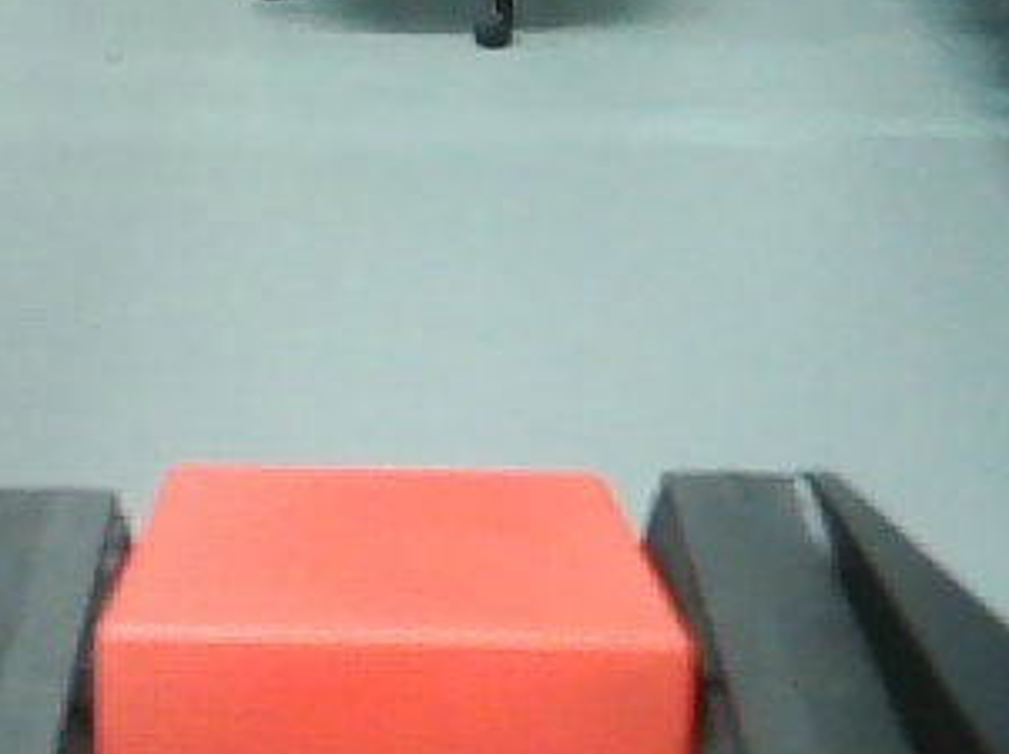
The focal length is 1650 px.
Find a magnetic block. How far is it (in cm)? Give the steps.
Pixel: (393, 698)
Edge pixels: (98, 732), (688, 732)
Span in pixels = 688 − 98 = 590 px
Physical span ≈ 3.2 cm
Depth = focal length × physical span ÷ span in pixels = 1650 × 3.2 ÷ 590 = 8.9 cm
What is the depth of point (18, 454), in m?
1.641
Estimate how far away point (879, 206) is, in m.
2.029
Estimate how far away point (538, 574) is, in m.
0.097
